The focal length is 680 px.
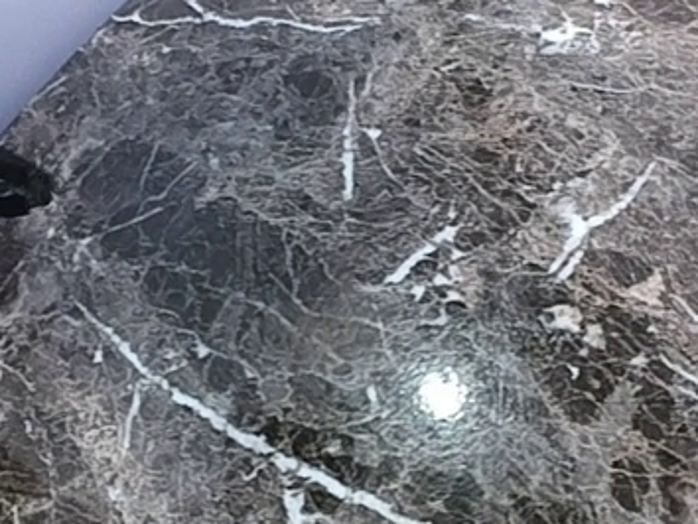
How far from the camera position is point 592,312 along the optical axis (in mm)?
251

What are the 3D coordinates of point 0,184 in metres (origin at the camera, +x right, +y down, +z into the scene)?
(-0.122, -0.030, 0.216)

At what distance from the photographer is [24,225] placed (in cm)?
44.6

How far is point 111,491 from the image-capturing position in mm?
298

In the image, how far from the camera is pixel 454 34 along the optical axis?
360 mm

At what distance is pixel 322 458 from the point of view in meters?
0.265

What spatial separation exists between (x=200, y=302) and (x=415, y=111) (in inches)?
5.77

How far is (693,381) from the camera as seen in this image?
0.727 feet

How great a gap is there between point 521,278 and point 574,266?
2.3 cm

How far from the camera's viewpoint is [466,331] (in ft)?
0.881

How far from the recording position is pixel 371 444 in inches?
10.22

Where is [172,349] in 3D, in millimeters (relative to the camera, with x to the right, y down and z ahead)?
(-88, 43, 327)

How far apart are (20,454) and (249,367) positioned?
0.153m

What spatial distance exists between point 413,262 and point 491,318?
0.151 ft

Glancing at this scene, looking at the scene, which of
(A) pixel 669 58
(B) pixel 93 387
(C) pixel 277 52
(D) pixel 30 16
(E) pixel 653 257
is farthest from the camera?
(D) pixel 30 16

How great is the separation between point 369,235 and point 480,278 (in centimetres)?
6.0

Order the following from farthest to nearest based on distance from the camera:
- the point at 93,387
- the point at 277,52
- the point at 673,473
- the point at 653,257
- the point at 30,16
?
the point at 30,16 > the point at 277,52 > the point at 93,387 > the point at 653,257 > the point at 673,473

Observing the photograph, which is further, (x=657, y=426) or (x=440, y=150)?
(x=440, y=150)

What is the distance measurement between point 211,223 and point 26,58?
0.325 metres

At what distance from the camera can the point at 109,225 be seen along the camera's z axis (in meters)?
0.399

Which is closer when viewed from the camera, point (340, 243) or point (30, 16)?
point (340, 243)

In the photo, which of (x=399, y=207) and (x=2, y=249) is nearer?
(x=399, y=207)

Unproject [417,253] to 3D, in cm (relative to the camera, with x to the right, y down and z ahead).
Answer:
(3.0, -0.4, 29.8)
